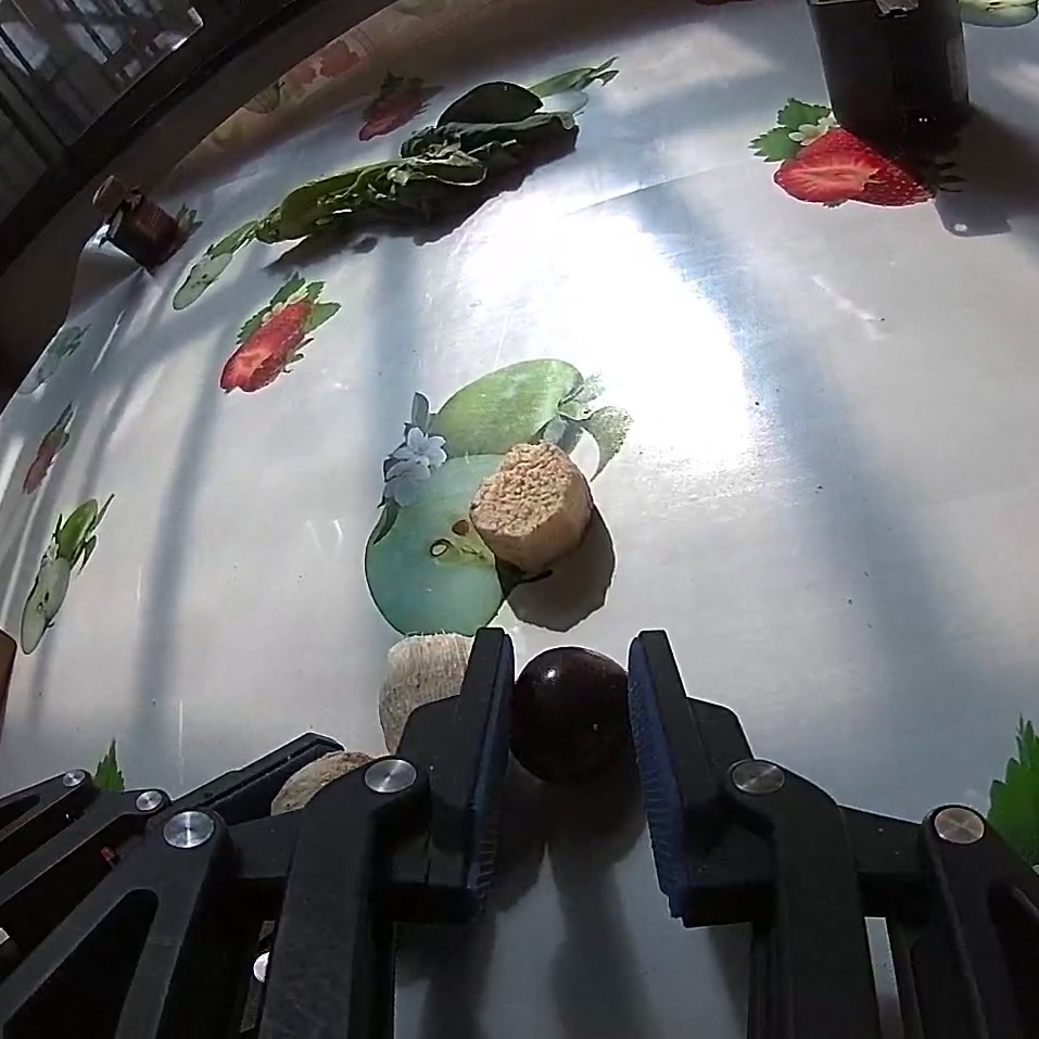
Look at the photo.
Query: If a hook dragged the dark cup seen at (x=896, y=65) horizontally until it reached the nearer side edge of the picture, would it move right or left?
a: right
b: left
Result: a
Query: From the camera's view, a person staring at the dark round fruit seen at (x=570, y=698) hears 'look at the dark cup'. Which way do they turn, left or right?
a: left
b: right
Result: b
Query: Suppose the lens is sharp at the distance of the dark round fruit seen at (x=570, y=698). Is the dark cup blurry from being in front of the focus or behind the focus?
a: in front of the focus
b: behind the focus
Result: b
Query: Suppose we store range-from-camera for the dark round fruit seen at (x=570, y=698) and the dark cup. Which gets the maximum of the two ranges, the dark cup or the dark round fruit seen at (x=570, y=698)?
a: the dark cup
b: the dark round fruit
Result: a
